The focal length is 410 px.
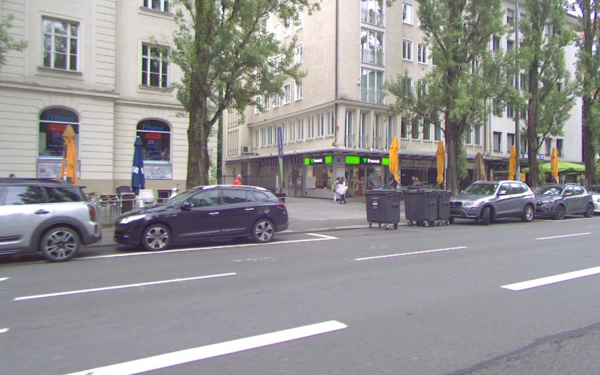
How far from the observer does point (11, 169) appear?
57.5 feet

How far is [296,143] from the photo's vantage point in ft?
107

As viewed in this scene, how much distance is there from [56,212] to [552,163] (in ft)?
104

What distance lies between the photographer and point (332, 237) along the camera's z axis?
435 inches

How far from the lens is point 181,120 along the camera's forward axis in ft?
74.3

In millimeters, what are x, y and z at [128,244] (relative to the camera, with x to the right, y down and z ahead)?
(-4147, 1316, 9928)

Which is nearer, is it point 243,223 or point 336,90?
point 243,223

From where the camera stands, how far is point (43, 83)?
58.5 feet

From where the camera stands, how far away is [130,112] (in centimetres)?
2127

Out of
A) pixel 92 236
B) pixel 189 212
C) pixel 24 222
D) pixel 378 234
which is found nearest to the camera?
pixel 24 222

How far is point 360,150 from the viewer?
29.0 m

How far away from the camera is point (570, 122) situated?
43.7 m

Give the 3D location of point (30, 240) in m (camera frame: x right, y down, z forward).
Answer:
(-5.14, 0.97, 7.81)

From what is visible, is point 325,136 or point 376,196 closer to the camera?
point 376,196

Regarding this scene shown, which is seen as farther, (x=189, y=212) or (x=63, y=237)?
(x=189, y=212)

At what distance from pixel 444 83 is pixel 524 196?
8.71 meters

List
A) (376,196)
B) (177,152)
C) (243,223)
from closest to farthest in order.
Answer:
1. (243,223)
2. (376,196)
3. (177,152)

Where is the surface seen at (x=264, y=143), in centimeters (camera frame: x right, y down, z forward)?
(-333, -386, 3757)

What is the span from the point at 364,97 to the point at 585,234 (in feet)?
63.3

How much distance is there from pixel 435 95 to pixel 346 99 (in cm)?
807

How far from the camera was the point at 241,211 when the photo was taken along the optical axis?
34.3 feet

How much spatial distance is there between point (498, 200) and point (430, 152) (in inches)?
586

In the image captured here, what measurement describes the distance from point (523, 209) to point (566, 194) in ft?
9.91
